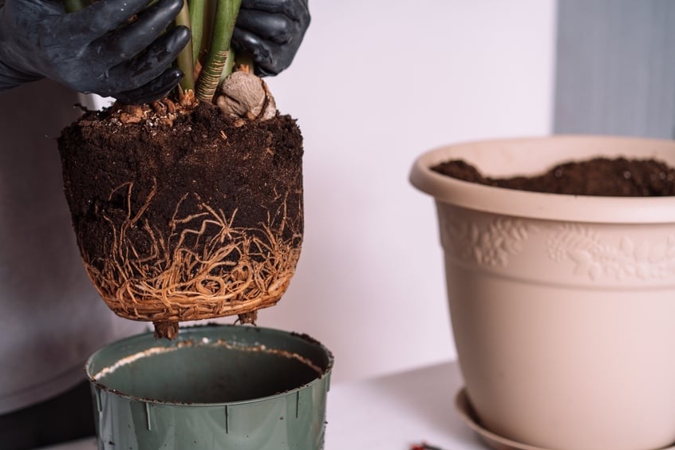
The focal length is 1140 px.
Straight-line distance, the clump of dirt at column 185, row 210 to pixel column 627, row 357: 43.9 cm.
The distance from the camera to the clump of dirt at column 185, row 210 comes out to 82.1 cm.
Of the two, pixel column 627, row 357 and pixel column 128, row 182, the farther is pixel column 627, row 357.
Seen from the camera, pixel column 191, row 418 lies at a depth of 83.0 cm.
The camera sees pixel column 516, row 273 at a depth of 102.7 cm.
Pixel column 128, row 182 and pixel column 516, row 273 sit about 38.7 cm from each other.
